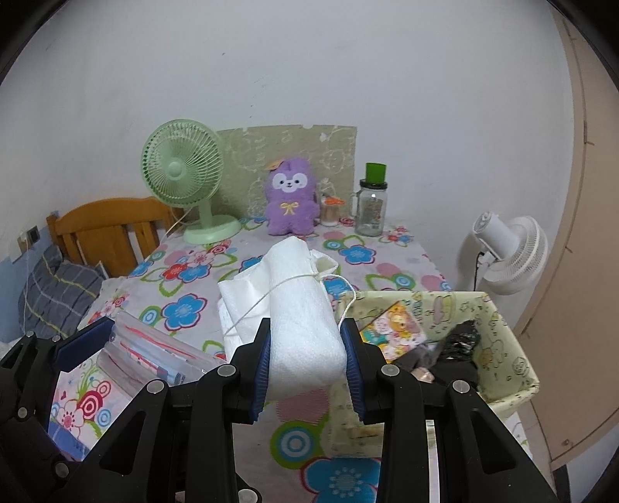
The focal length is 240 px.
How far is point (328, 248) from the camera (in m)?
0.548
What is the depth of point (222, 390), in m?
0.066
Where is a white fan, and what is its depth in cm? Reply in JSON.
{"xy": [510, 247], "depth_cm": 54.4}
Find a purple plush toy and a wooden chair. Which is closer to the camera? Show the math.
Purple plush toy: at (289, 201), depth ≈ 58.4 cm
Wooden chair: at (112, 228), depth ≈ 71.3 cm
Depths: 58.4 < 71.3
Answer: purple plush toy
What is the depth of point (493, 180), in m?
0.621
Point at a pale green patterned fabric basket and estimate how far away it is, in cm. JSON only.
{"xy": [498, 332], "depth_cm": 19.7}
